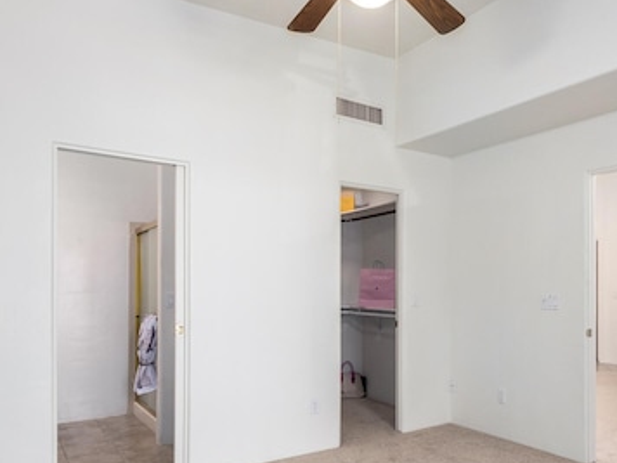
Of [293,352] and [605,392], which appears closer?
[293,352]

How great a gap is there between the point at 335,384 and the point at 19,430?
201cm

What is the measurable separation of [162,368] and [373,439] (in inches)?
70.3

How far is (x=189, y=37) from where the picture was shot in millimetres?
3856

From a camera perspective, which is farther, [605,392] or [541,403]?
[605,392]

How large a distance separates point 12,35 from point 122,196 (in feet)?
7.92

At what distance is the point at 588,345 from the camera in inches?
137

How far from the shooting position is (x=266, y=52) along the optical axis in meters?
4.09

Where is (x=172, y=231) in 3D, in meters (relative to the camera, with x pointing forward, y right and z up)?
(4.55, -1.05, -0.02)

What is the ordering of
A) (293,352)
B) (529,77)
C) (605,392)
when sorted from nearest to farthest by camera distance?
(529,77), (293,352), (605,392)

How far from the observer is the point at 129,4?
370 centimetres

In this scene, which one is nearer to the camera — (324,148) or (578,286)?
(578,286)

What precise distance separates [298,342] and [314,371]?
26cm

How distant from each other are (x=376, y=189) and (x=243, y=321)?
1578 millimetres

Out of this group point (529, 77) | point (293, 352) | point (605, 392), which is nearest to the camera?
point (529, 77)

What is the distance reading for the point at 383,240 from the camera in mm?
5902

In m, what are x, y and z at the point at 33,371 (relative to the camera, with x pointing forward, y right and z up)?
(3.24, -1.50, -0.80)

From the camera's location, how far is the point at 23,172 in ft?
10.9

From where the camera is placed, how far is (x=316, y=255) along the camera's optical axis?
414 centimetres

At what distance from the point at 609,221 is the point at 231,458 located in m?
7.12

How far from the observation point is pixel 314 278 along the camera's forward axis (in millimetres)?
4112

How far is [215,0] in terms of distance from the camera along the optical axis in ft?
12.6

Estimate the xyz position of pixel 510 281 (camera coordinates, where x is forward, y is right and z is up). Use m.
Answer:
(4.13, 1.63, -0.40)
